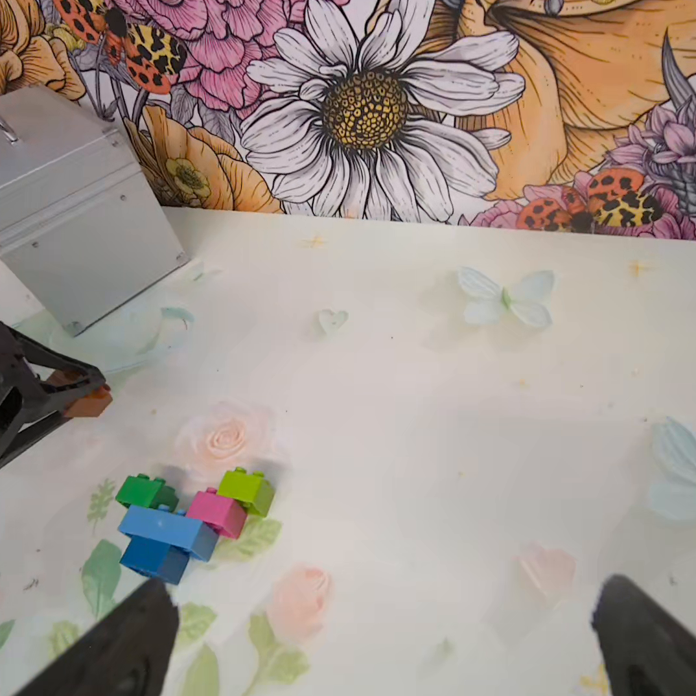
- Which way should the green brick at column 143, row 492 be pushed to move it toward the middle of the photo, right or left?
- right
- Would a gripper starting at the left edge of the image have less or more risk of hitting the green brick at column 143, row 492 than one at the right edge?
- more
- From the camera's view, if the gripper moved a little leftward, would the space between it and the pink brick at column 218, row 510 get larger or smaller?
- smaller
